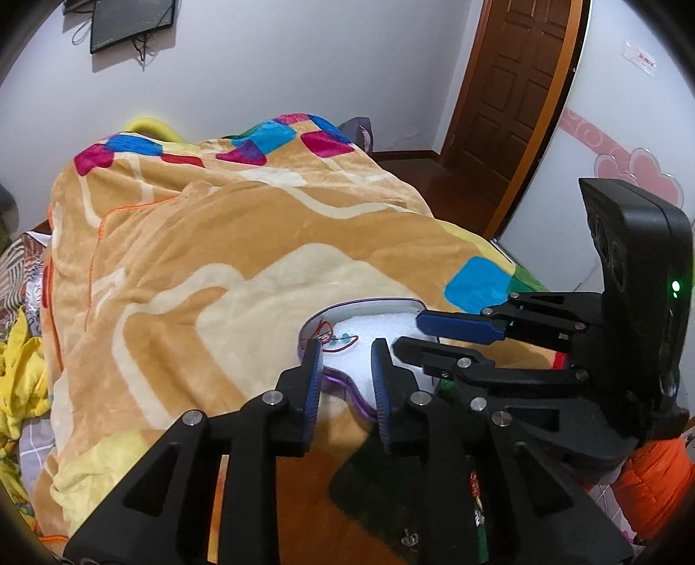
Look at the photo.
Input: Check which of the point at (x=498, y=96) and the point at (x=245, y=337) is farther from the camera.
Output: The point at (x=498, y=96).
Input: Let me know the depth of the point at (x=261, y=189). [centimeters] No need to be exact.
Output: Around 29 cm.
Input: What's the distance to the point at (x=527, y=264) from the camera position? [centimeters] No need to be exact.
Output: Around 107 cm.
Input: I need to know which is nearer the camera, the point at (x=135, y=207) or the point at (x=389, y=481).
Output: The point at (x=389, y=481).
Input: Would you say the point at (x=523, y=320) sits under 20 cm away from the camera? Reply YES or NO.
Output: YES.
Input: what is distance between the point at (x=245, y=337) and the point at (x=389, y=481)
[centimeters] No need to be exact.
Output: Around 15 cm.
Input: How far is the point at (x=498, y=96) away from the point at (x=527, y=264)? [centimeters] No need to be exact.
Output: Around 120 cm.
